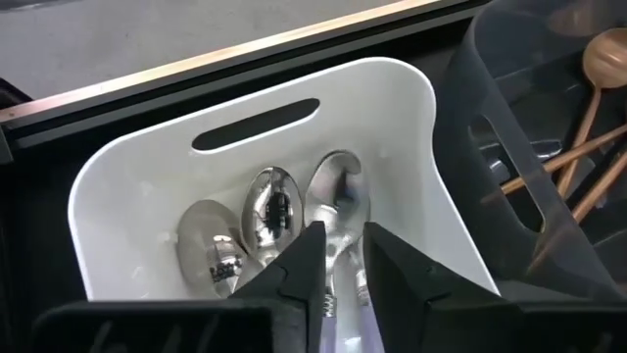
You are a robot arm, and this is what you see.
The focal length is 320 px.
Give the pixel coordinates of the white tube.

Not visible.

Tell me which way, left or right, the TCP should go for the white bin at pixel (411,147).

Right.

